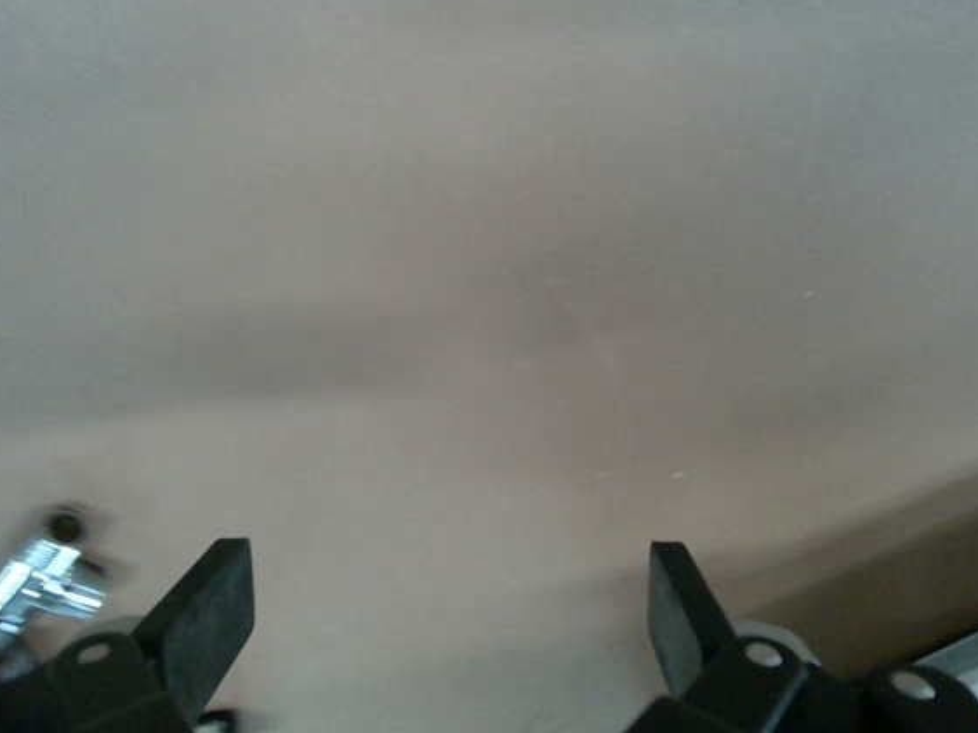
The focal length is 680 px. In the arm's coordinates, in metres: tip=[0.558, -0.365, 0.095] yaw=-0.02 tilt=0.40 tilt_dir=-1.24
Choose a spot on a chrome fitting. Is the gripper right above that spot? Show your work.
Chrome fitting: pixel (35, 582)
Going straight down, the gripper lands at: (426, 373)
Gap right in the image ~ -0.153 m
Gap up in the image ~ -0.068 m
Image right, in the arm's axes = (cos(yaw), sin(yaw)) = (cos(-0.02), sin(-0.02)) = (1.000, -0.020)
Image up, in the arm's axes = (-sin(yaw), cos(yaw)) = (0.020, 1.000)
Move = gap right * image right + gap up * image up = -0.153 * (1.000, -0.020) + (-0.068) * (0.020, 1.000) = (-0.154, -0.065) m
New position = tip + move = (0.558, -0.365) + (-0.154, -0.065) = (0.404, -0.430) m
Length of the move = sqrt((-0.154)**2 + (-0.065)**2) = 0.167 m
Lined up (within 0.02 m)? 0.167 >= 0.02, so no
